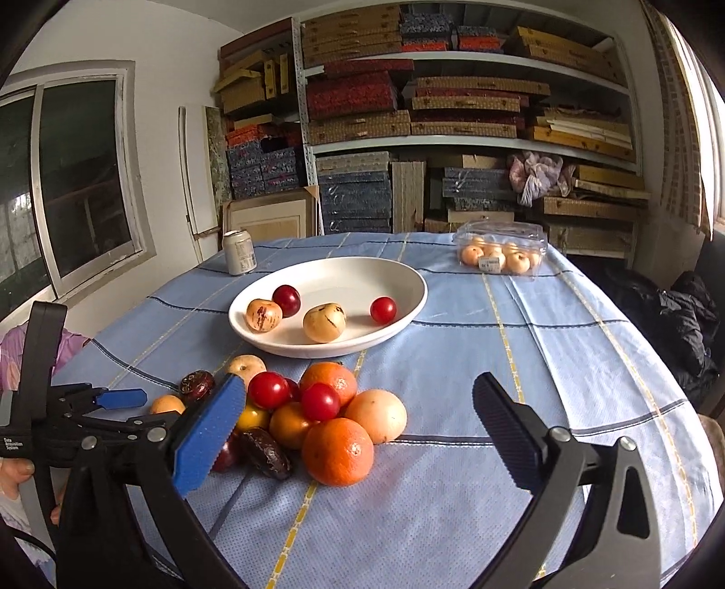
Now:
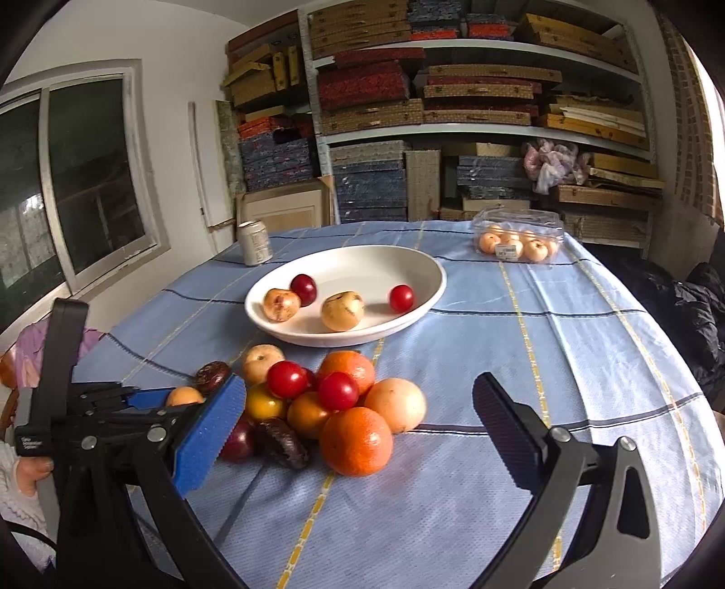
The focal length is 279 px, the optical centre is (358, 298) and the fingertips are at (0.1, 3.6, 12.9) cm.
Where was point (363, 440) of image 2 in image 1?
[345, 450]
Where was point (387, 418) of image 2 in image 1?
[368, 429]
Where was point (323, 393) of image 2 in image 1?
[305, 404]
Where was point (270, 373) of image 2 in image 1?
[252, 383]
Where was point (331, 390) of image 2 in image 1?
[313, 401]
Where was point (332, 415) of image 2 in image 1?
[313, 426]
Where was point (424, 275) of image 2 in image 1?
[407, 287]
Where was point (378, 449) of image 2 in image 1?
[360, 459]
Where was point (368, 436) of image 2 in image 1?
[349, 447]
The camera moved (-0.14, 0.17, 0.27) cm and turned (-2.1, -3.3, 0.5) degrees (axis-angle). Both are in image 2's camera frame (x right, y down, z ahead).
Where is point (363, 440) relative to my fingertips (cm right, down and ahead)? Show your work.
In image 1: (345, 450)
Lens distortion: too large to triangulate
Depth ≈ 15.0 cm
Right of the camera ≈ 0.3 cm
Down from the camera ≈ 8.4 cm
Offset = (right, down, depth) - fingertips = (0.3, 8.4, 15.0) - (0.1, 3.6, 12.9) = (0.2, 4.8, 2.1) cm
Is that point where the fingertips would close? no
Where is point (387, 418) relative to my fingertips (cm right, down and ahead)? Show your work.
In image 1: (368, 429)
Lens distortion: small
Corrected for the turn = (368, 429) rotated by (2.1, 3.3, -0.5) degrees = (385, 417)
Shift in x = 385 - 387 = -2 px, too small to triangulate
Depth ≈ 18.4 cm
Right of the camera ≈ 2.1 cm
Down from the camera ≈ 8.5 cm
Offset = (right, down, depth) - fingertips = (2.1, 8.5, 18.4) - (0.1, 3.6, 12.9) = (2.0, 4.9, 5.5) cm
Is that point where the fingertips would close? no
